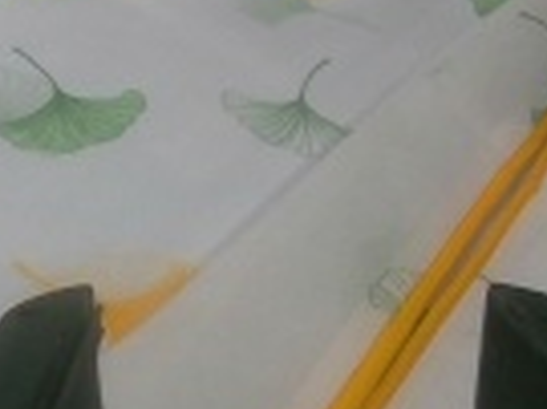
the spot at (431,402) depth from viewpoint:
227 millimetres.
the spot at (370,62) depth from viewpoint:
355 millimetres.
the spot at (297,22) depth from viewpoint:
370 millimetres.
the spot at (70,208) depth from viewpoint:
259 millimetres.
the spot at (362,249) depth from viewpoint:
268 millimetres.
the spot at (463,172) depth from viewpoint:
308 millimetres.
